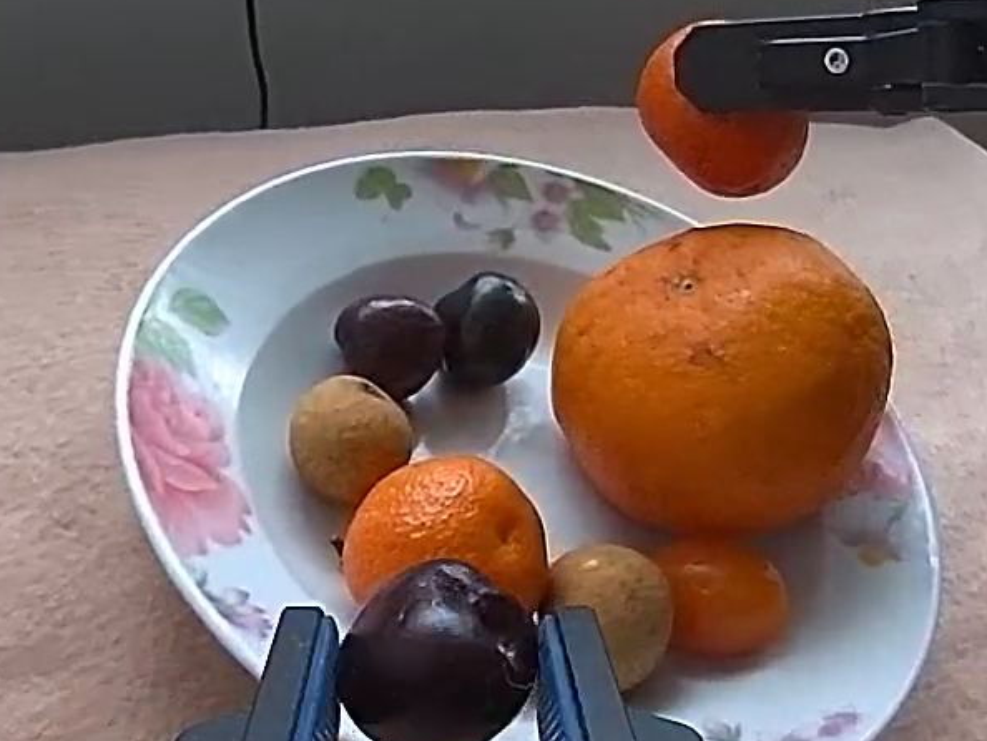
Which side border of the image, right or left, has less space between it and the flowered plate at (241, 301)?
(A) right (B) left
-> (B) left
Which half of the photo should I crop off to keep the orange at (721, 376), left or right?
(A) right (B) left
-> (B) left
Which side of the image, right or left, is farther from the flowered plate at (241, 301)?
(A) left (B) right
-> (B) right
